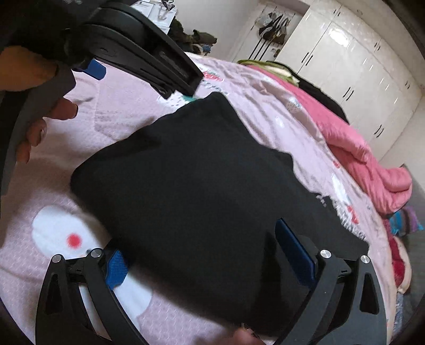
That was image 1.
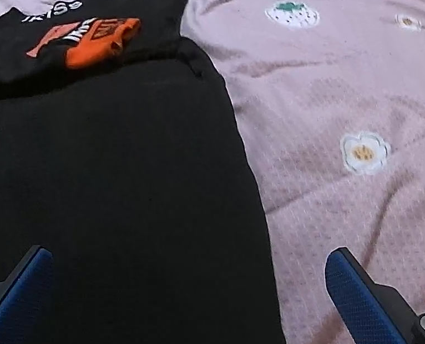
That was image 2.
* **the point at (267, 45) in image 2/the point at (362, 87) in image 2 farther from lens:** The point at (267, 45) in image 2
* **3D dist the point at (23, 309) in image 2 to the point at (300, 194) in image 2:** 14 cm
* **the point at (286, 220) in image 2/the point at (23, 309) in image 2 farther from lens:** The point at (286, 220) in image 2
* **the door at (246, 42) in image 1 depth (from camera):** 233 cm
